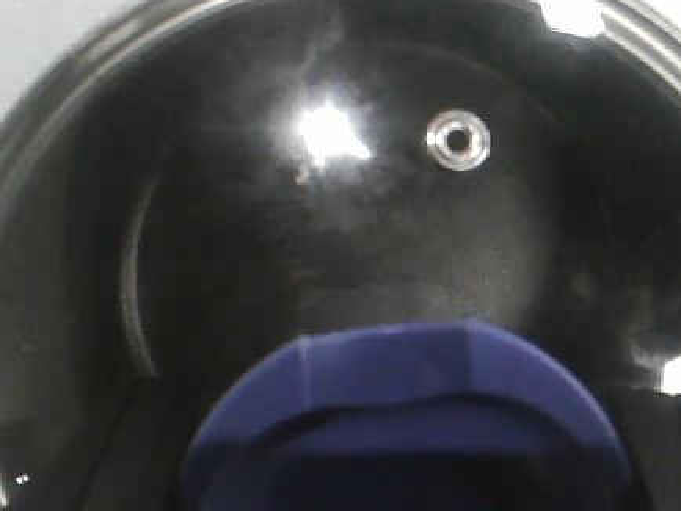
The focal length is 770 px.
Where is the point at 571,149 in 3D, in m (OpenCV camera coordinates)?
(0.064, -0.029, 0.210)

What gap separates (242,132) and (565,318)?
4.26 inches

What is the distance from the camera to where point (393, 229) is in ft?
0.743

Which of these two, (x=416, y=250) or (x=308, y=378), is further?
(x=416, y=250)

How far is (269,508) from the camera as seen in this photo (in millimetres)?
93

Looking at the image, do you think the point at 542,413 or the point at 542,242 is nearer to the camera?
the point at 542,413

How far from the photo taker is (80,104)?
0.139 meters

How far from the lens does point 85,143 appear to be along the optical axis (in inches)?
6.10

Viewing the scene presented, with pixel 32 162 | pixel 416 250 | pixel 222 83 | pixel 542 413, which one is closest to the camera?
pixel 542 413

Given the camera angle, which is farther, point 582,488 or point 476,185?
point 476,185

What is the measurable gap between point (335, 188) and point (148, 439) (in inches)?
5.39

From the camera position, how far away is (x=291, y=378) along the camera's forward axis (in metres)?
0.089

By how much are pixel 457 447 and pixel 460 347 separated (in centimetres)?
1.3

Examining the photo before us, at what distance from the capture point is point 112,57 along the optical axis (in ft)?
0.449

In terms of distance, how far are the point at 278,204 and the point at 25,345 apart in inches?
3.23

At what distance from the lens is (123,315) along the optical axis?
22.9cm

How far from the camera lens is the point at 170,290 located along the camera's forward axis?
23.1 cm

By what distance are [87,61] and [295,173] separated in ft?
0.304

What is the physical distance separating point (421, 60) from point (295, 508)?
5.89 inches

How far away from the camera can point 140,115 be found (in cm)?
17.5

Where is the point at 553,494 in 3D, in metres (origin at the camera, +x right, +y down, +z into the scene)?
(0.025, 0.028, 0.090)

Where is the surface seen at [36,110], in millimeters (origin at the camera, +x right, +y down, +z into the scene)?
(-52, -25, 138)

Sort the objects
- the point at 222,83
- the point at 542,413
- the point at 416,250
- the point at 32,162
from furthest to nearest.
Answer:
the point at 416,250 > the point at 222,83 > the point at 32,162 > the point at 542,413
